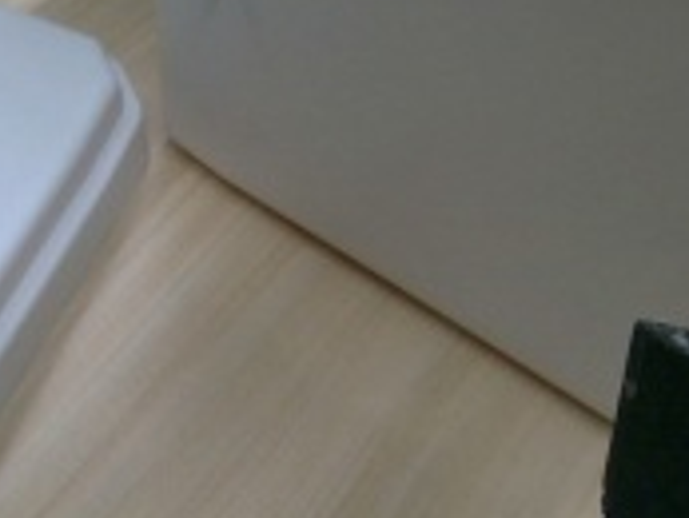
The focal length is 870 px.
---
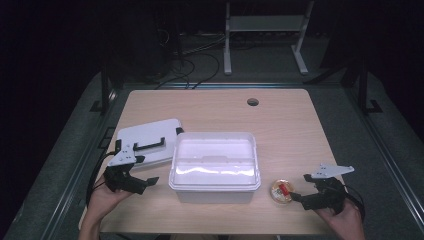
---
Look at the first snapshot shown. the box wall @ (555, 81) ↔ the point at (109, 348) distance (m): 0.110
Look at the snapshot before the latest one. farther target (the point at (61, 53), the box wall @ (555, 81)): point at (61, 53)
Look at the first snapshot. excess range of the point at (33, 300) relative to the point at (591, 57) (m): 0.036
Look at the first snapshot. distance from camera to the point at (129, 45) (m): 0.251
